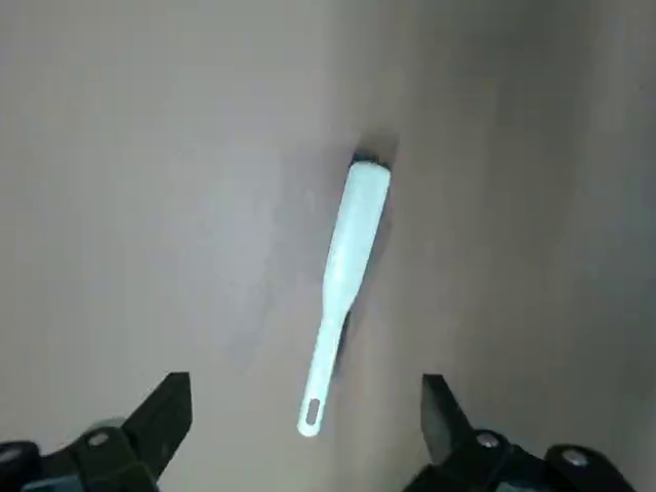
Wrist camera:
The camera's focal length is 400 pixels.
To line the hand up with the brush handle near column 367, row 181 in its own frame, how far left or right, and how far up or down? 1.5 in to the right / 3.4 in up
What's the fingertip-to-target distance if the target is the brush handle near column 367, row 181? Approx. 9.0 in
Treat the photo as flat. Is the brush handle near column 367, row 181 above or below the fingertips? Above
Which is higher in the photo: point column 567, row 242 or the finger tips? Point column 567, row 242
